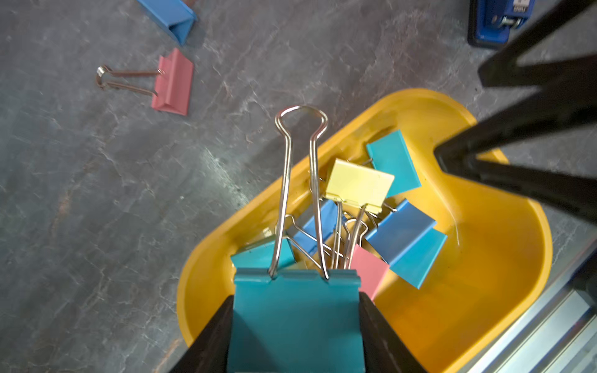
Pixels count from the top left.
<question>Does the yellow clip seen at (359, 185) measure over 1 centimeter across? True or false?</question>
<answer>True</answer>
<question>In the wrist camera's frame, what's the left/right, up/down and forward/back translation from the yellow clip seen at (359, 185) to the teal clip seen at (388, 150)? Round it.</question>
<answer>Right: 3 centimeters, then up: 3 centimeters, then forward: 1 centimeter</answer>
